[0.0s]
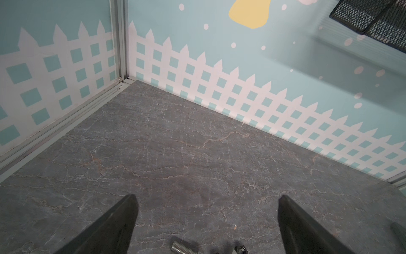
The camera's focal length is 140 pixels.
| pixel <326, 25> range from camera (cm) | 37.8 |
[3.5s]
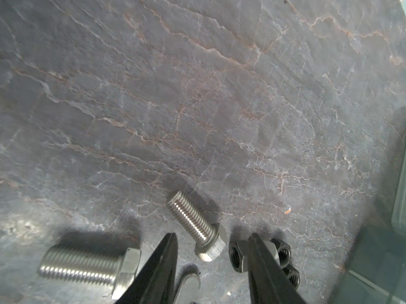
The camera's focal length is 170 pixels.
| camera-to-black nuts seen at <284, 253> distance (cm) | 16.0 |
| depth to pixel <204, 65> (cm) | 13.4 |
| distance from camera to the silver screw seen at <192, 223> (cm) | 12.5 |
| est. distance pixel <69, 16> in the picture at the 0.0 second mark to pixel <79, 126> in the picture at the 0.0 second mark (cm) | 22.7 |
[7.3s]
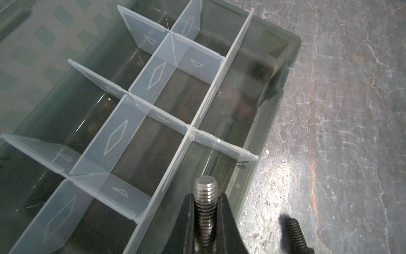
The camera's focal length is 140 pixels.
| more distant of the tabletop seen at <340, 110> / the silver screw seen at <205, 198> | tabletop |
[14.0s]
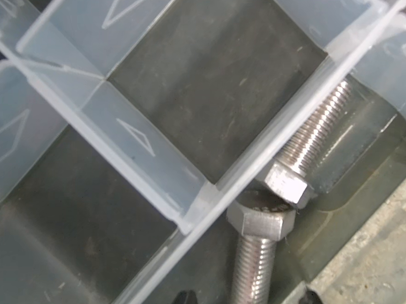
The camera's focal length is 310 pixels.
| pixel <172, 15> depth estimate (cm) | 13.3 |
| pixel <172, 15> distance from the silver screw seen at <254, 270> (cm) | 10.4 |
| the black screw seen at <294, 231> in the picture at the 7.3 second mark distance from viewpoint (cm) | 14.3 |
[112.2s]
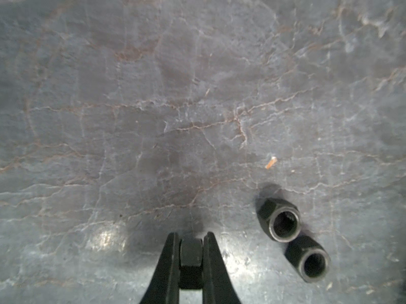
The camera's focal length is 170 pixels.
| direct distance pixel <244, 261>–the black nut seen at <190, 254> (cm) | 5.2 |
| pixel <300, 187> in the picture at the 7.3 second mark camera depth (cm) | 16.6 |
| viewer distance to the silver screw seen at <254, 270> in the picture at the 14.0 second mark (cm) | 12.0 |
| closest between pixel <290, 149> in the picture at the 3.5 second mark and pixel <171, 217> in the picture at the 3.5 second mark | pixel <171, 217> in the picture at the 3.5 second mark |
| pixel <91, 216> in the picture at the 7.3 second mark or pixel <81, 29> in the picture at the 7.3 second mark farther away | pixel <81, 29> in the picture at the 7.3 second mark |
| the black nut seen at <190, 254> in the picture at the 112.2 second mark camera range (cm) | 7.9 |
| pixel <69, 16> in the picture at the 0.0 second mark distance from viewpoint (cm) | 31.1 |
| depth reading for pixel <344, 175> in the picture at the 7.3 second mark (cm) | 17.3 |
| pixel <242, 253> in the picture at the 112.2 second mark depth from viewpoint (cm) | 11.3 |
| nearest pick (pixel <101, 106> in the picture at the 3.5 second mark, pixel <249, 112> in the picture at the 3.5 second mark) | pixel <101, 106> in the picture at the 3.5 second mark |
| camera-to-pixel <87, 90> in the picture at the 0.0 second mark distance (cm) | 42.7 |
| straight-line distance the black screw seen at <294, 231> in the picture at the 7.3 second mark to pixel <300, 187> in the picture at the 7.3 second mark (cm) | 4.4 |
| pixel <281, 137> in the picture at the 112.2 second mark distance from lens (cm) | 11.1 |
